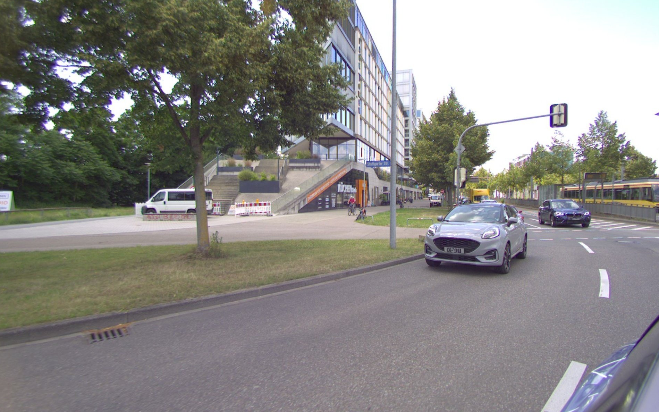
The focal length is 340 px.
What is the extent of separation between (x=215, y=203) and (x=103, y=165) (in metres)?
20.0

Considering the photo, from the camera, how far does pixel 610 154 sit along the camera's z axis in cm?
2792

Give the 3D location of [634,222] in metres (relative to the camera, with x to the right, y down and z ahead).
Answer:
(18.92, 1.00, 21.63)

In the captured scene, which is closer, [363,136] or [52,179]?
[52,179]

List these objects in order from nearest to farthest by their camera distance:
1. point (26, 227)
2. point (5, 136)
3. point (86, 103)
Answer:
point (86, 103) < point (26, 227) < point (5, 136)

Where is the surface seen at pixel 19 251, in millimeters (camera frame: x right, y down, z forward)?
(-9371, 1312, 10318)

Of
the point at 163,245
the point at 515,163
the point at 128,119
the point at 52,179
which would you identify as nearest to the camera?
the point at 128,119

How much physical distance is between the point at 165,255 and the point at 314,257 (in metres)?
4.34

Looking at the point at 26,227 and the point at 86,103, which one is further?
the point at 26,227

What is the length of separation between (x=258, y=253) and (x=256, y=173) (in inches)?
1215

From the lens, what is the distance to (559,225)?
66.7 feet

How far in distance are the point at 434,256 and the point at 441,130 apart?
2515 cm

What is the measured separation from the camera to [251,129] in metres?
11.7

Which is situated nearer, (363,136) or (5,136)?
(5,136)

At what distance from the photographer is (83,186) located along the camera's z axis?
140 feet

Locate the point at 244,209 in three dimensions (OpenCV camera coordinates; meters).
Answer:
(-7.03, 0.24, 28.55)

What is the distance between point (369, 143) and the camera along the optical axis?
57.8 metres

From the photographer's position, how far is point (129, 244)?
39.7ft

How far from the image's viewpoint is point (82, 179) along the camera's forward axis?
37.6 m

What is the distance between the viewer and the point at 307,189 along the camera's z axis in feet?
115

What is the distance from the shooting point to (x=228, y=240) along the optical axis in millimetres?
13295

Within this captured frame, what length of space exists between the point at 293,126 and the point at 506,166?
76.9 meters

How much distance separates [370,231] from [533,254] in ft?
25.9
